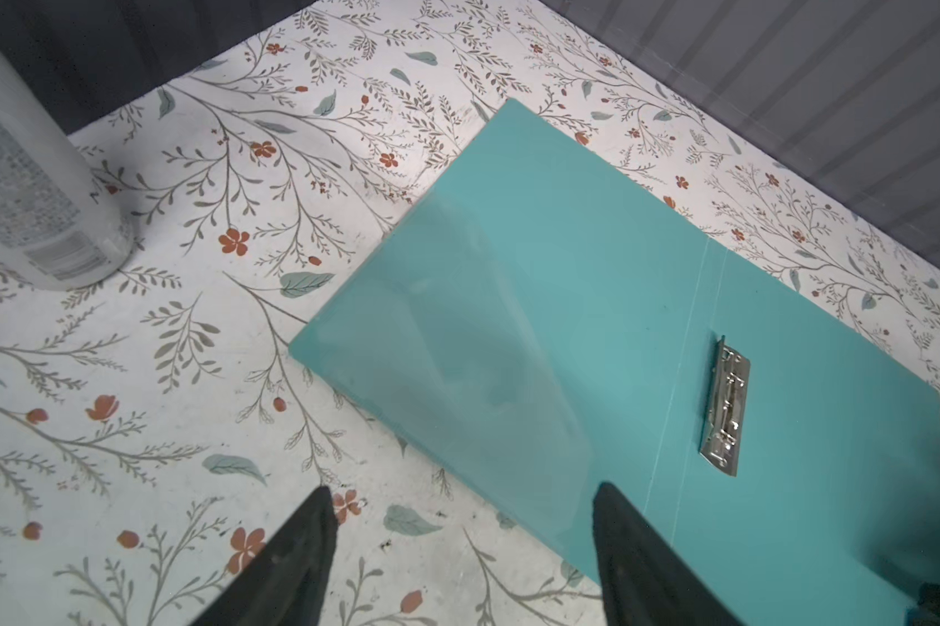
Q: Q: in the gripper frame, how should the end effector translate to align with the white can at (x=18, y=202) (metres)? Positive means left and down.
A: [+0.180, -0.050]
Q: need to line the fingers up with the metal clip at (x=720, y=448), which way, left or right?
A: right
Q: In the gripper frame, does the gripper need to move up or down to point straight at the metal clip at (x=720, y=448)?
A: down
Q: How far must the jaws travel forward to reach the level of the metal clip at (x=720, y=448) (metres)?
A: 0.129
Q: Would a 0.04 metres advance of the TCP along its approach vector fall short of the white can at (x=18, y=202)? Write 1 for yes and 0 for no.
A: 1
